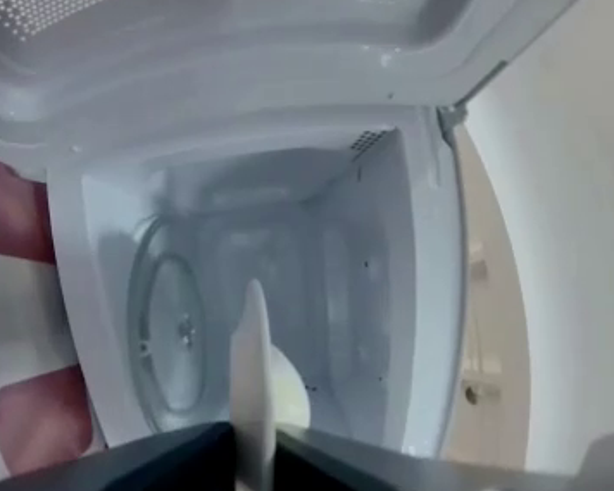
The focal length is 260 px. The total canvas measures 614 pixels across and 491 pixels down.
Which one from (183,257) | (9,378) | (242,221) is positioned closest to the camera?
(9,378)

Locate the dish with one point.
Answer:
(252,372)

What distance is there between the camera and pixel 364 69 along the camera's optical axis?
10.5 centimetres

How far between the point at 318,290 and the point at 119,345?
11.78 inches

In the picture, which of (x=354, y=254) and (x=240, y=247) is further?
(x=240, y=247)

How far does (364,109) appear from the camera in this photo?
131 mm

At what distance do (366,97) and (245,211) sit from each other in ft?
0.898

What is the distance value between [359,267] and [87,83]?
0.275 meters

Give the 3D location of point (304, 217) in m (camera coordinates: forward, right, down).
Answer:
(0.387, -0.003, -0.040)

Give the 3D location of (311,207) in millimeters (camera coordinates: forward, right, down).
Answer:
(380, 7, -54)

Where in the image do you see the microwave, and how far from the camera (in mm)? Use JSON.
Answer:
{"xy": [366, 286], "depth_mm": 280}

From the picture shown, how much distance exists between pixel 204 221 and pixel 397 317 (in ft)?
0.970

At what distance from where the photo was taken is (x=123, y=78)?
0.078 metres

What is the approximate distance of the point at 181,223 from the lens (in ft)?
0.953

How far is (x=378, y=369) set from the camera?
252 mm

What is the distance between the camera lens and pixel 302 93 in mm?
114

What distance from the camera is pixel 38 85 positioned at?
60mm

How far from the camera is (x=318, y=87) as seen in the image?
0.112m

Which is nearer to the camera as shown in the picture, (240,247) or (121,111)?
(121,111)
